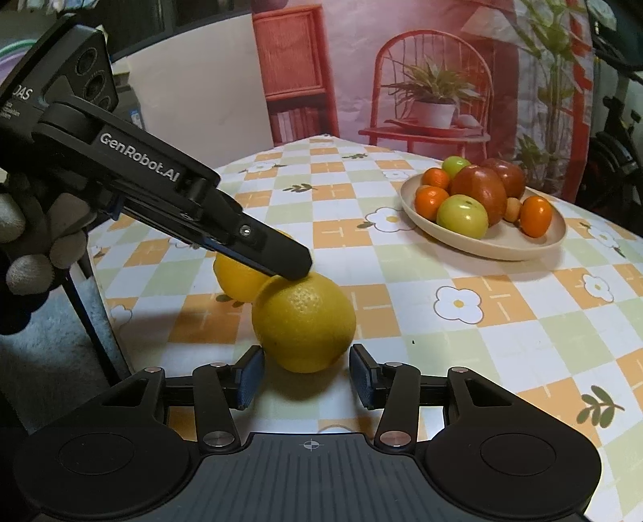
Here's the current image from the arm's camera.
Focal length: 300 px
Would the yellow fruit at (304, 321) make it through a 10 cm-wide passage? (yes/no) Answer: yes
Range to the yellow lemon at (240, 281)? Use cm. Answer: 20.1
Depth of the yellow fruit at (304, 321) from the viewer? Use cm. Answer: 12.8
